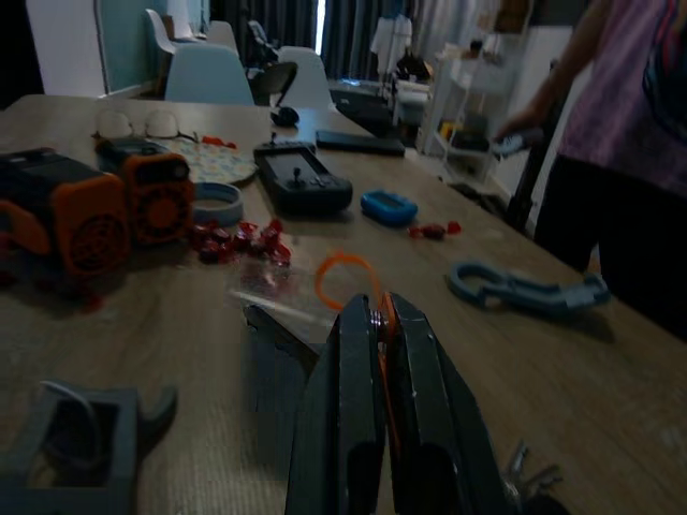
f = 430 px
I'd like to know the distance between the spot at 485,224 and the spot at 103,457.
[a] 48.9cm
[b] 80.6cm
Answer: [a]
Work out how far the spot at 103,457 is from the camera's viewpoint.
[a] 19.8cm
[b] 43.1cm
Answer: [a]
How far from the camera would you say the spot at 441,326 is?
[a] 72.5cm
[b] 35.7cm
Answer: [b]
How much distance separates the camera from the spot at 485,224?
[a] 56.1cm
[b] 38.4cm
[c] 81.8cm
Answer: [a]
